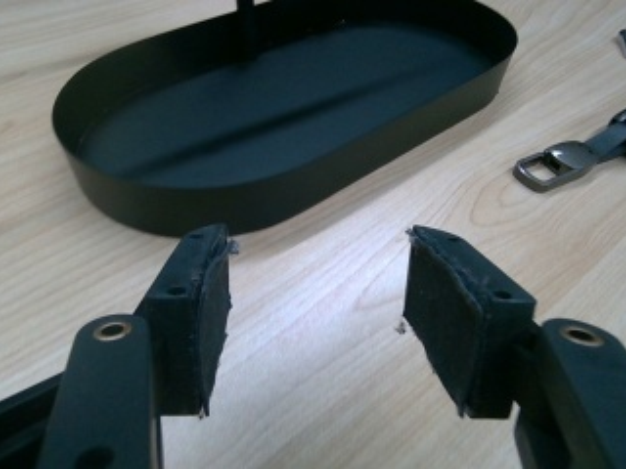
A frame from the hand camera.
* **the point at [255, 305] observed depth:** 17 centimetres
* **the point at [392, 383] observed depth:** 15 centimetres
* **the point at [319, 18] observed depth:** 34 centimetres
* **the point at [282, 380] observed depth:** 15 centimetres
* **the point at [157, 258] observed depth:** 18 centimetres
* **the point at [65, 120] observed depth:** 21 centimetres
